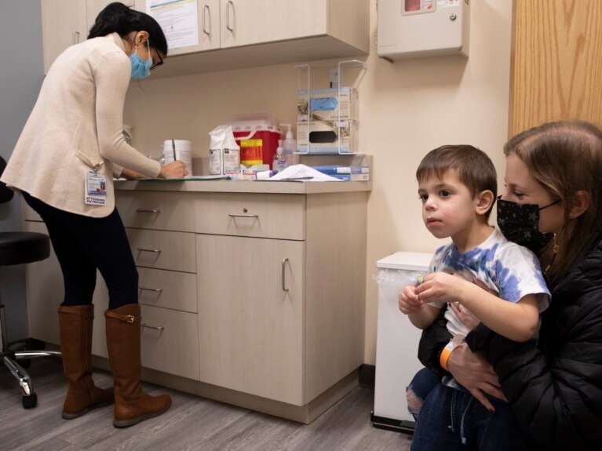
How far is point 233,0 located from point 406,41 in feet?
2.29

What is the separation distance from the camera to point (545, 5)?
142 cm

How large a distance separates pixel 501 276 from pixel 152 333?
1605 mm

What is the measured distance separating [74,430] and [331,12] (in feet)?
5.74

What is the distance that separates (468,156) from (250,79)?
1602 millimetres

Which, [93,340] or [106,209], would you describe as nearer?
[106,209]

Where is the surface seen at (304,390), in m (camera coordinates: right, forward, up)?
(0.01, 1.79, -0.58)

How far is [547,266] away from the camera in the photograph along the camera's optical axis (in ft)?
3.01

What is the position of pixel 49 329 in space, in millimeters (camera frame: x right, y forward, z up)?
(-1246, 2582, -519)

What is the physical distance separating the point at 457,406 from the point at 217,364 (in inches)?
46.9

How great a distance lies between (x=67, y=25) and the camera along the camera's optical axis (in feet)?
8.28

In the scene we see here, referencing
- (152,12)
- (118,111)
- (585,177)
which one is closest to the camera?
(585,177)

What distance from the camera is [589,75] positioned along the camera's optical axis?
4.55 ft

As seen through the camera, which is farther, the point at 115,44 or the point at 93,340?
the point at 93,340

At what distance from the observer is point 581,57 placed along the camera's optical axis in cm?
139

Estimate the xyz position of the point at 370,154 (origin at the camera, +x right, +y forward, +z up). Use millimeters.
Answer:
(291, 2133, 297)

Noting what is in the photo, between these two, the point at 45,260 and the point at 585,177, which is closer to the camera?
the point at 585,177

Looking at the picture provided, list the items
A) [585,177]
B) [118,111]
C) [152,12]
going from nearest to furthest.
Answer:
1. [585,177]
2. [118,111]
3. [152,12]

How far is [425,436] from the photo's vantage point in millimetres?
993

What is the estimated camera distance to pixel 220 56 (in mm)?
2184

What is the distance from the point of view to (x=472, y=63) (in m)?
1.90

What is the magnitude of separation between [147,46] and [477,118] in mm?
1257

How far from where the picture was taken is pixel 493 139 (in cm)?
187
